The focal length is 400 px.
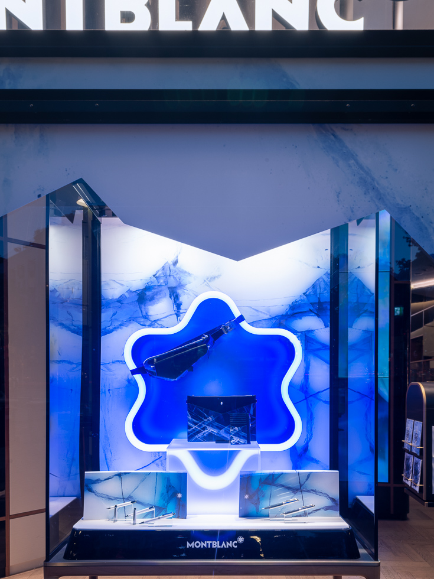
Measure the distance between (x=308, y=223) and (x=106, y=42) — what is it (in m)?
1.57

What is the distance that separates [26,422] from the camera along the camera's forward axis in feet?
9.18

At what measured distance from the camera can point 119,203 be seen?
2402mm

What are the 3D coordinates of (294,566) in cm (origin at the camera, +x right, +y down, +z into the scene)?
(36, 127, 186)

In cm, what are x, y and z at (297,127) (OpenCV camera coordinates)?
(48, -96, 241)

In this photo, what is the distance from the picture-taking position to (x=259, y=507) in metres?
2.02

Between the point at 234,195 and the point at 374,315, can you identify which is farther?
the point at 234,195

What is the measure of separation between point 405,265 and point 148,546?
1.98m

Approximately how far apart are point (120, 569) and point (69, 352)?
1.06 m

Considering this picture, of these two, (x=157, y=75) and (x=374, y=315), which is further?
(x=157, y=75)

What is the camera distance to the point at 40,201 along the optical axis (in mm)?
2072

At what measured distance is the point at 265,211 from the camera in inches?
84.7

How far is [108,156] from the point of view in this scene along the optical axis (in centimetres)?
241

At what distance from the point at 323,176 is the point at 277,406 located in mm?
1366

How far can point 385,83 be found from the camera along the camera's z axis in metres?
2.39

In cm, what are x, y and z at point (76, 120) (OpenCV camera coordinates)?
(-82, -99, 237)

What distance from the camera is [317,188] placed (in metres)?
2.41

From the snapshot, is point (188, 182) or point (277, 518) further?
point (188, 182)

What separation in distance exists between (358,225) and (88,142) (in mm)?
1630

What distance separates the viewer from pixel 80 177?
7.91 ft

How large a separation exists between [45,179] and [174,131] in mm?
826
